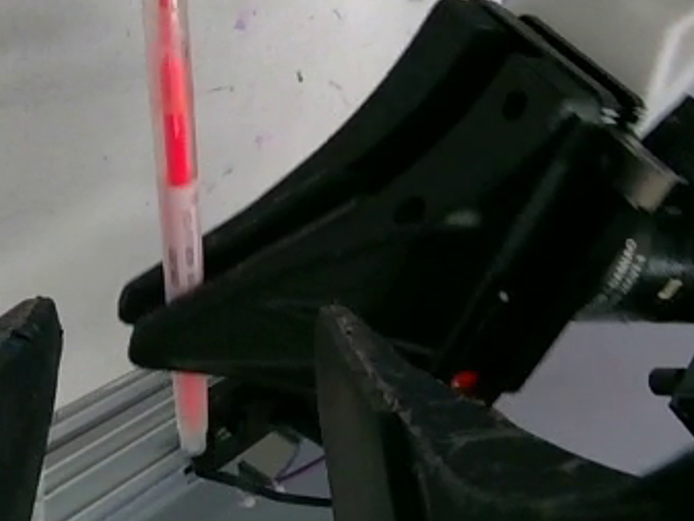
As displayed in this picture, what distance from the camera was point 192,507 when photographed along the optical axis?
22.40 inches

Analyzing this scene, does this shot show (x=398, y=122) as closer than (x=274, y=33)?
Yes

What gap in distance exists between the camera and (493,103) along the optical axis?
0.19 m

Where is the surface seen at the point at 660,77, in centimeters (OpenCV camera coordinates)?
(6.9, -4.1, 19.3)

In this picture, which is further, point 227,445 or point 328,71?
point 227,445

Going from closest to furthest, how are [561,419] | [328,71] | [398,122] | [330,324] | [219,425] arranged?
[330,324] < [398,122] < [328,71] < [219,425] < [561,419]

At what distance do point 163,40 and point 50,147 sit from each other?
17.6 centimetres

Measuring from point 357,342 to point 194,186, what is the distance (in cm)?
8.3

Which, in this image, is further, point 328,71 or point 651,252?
point 328,71

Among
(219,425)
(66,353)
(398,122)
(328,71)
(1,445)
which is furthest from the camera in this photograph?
(219,425)

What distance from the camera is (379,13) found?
524 millimetres

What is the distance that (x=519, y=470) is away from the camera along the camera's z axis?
0.08 m

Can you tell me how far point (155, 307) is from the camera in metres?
0.21

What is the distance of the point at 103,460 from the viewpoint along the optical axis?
0.46 m

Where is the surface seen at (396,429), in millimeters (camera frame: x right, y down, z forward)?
(5, 18, 90)

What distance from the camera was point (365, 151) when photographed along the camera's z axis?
211 millimetres

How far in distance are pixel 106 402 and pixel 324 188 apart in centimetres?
28.0

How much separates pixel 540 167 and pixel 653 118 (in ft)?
0.11

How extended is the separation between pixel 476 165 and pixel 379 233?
27 millimetres

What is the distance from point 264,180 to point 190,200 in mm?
303

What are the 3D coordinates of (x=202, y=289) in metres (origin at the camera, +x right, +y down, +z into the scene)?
(-0.036, 0.007, 0.199)

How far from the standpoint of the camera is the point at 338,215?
0.20 meters

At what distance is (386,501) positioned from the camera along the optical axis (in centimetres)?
8.6
